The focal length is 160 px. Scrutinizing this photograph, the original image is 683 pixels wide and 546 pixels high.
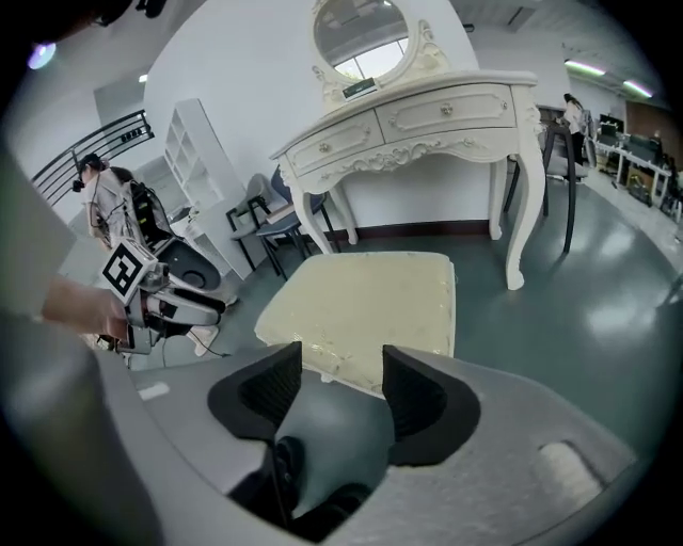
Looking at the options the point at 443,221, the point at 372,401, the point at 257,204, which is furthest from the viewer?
the point at 257,204

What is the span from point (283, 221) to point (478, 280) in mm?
1053

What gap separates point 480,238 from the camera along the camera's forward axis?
2.525ft

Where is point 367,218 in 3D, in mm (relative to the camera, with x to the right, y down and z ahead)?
(170, -368, 1089)

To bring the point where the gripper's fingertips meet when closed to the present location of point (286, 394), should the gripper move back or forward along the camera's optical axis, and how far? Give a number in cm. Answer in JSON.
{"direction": "back", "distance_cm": 3.4}

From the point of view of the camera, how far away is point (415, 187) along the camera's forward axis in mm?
809

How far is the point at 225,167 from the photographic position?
3.747 feet

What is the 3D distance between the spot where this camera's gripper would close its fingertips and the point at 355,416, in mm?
530

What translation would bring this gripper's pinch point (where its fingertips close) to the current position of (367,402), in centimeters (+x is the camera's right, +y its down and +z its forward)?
(8.8, 38.7, 33.6)

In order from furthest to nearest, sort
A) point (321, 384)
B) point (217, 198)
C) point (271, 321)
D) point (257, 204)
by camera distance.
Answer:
point (217, 198) → point (257, 204) → point (321, 384) → point (271, 321)

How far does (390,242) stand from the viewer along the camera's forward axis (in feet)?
3.48

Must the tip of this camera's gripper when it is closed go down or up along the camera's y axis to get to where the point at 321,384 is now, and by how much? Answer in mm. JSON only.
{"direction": "down", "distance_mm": 385}

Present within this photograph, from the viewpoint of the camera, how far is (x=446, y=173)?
68.1 centimetres

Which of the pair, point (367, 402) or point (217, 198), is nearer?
point (367, 402)

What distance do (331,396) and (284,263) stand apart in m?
1.11

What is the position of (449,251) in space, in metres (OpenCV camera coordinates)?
(0.598, -0.109, 0.805)

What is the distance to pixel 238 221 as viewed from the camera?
1283mm

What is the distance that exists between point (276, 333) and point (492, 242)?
110.2cm

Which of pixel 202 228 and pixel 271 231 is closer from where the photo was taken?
pixel 271 231

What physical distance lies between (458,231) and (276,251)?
1596 mm

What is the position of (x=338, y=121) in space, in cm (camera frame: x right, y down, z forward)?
(-1.4, -47.7, 40.3)

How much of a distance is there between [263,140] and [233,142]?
0.38 m

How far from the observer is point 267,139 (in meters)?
0.91

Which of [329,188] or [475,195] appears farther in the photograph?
[475,195]

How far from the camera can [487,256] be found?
0.68 meters

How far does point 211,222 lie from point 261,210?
538mm

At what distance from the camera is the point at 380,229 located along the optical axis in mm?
1099
